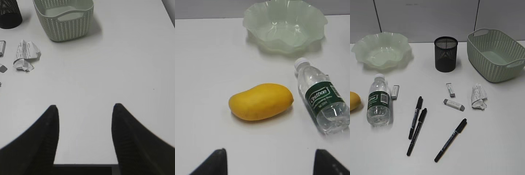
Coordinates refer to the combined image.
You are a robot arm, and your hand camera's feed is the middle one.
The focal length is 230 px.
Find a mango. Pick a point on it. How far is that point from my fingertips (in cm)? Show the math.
Where the fingertips would meet: pixel (269, 172), depth ≈ 12.0 cm
Mango: pixel (261, 101), depth ≈ 40.2 cm
Ahead = object depth − fingertip depth = 40.2 − 12.0 = 28.2 cm
Right of the fingertips ≈ -0.8 cm
Down from the fingertips ≈ -4.1 cm
Straight-line distance = √(ahead² + right² + down²) = √(28.2² + (-0.8)² + (-4.1)²) = 28.5 cm
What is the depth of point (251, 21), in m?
0.590
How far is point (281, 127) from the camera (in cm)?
42.5
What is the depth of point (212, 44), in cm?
59.3
